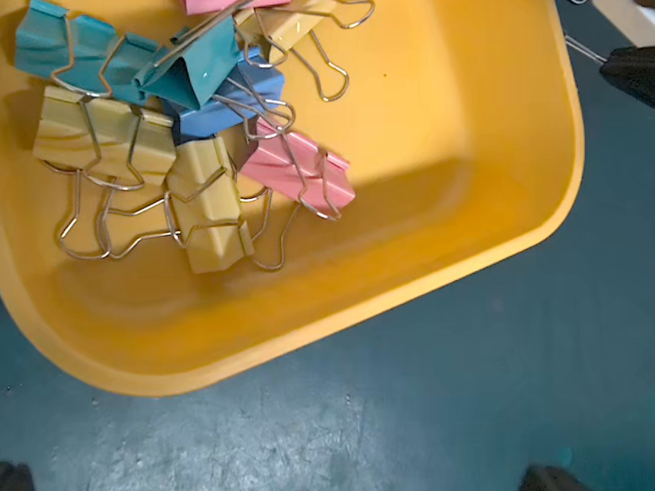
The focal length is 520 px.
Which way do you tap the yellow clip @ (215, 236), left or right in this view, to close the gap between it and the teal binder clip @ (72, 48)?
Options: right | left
left
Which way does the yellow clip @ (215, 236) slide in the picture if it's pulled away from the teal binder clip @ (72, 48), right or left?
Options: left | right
right
